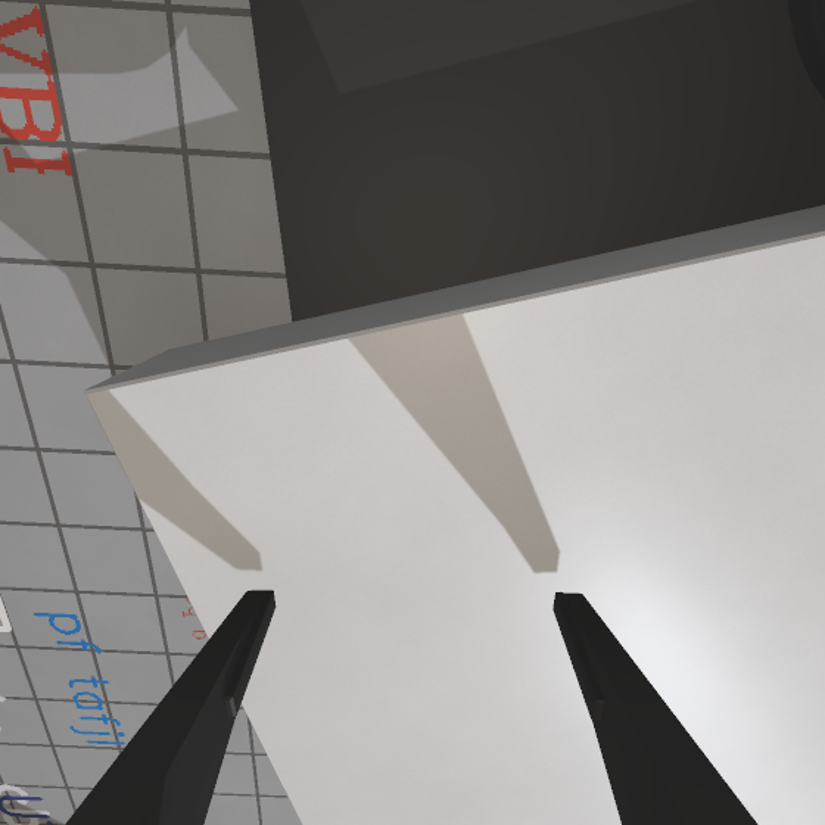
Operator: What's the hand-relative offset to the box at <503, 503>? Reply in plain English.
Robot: The displacement from the fingertips to the box in the end-effector frame is 2.1cm right, 2.3cm up and 0.6cm forward.
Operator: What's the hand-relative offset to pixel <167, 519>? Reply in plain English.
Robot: The displacement from the fingertips to pixel <167, 519> in the end-effector frame is 5.9cm left, 1.9cm up and 0.6cm forward.
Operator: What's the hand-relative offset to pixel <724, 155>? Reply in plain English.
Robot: The displacement from the fingertips to pixel <724, 155> in the end-effector frame is 7.7cm right, 9.9cm up and 4.7cm forward.
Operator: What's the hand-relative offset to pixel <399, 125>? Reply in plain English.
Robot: The displacement from the fingertips to pixel <399, 125> in the end-effector frame is 0.4cm left, 10.6cm up and 4.7cm forward.
